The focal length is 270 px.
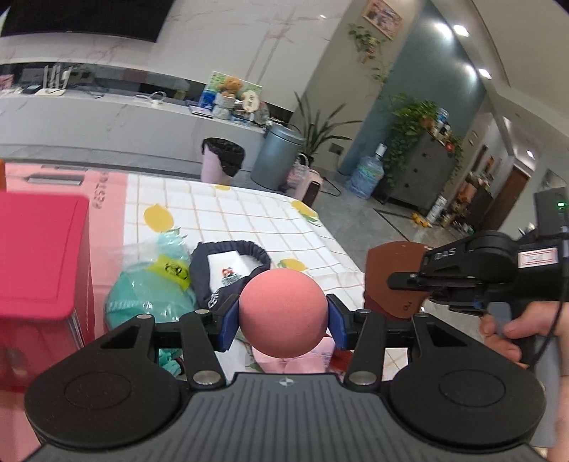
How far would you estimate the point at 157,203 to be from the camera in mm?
387

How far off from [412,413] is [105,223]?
38.0 centimetres

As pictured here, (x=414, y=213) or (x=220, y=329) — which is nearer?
(x=220, y=329)

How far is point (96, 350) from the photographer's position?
0.197 feet

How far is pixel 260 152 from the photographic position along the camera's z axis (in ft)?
5.549

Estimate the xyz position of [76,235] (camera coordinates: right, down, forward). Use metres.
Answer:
(-0.138, -0.001, 0.136)

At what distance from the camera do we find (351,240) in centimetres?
161.2

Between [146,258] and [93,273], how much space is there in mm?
73

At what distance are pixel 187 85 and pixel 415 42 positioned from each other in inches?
84.57

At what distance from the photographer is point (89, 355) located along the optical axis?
5.7cm

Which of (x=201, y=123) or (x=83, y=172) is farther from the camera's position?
(x=201, y=123)

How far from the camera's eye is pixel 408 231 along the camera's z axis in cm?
233.5

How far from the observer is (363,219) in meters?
2.024

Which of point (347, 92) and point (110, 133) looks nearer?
point (110, 133)

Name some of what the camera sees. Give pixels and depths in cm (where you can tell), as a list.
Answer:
- red box (39,256)
- lemon-print cloth (249,213): 49.1 cm
- pink foam ball (283,313): 12.2 cm
- navy elastic-edged cloth (228,259): 33.9 cm

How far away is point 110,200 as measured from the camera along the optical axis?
33.9cm

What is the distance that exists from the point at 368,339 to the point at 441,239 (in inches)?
129.67

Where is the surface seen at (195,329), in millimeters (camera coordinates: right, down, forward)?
(-32, 33, 87)
